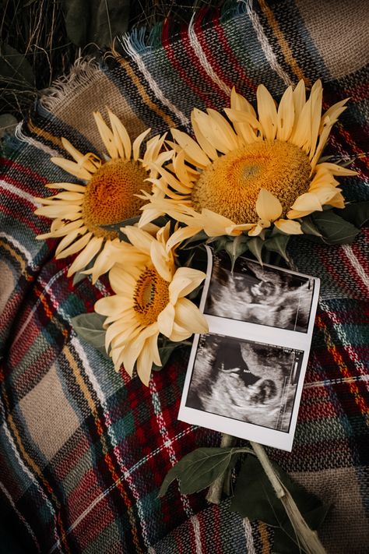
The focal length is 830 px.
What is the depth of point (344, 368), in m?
0.781
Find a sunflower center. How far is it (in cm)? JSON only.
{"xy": [252, 176], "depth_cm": 73.9}
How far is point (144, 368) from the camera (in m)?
0.748
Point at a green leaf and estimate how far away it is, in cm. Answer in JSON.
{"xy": [198, 469], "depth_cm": 76.4}
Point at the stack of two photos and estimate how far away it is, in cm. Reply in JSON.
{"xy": [251, 351], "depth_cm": 78.2}
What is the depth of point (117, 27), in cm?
87.5
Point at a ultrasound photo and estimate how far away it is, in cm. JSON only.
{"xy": [244, 381], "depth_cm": 78.4}
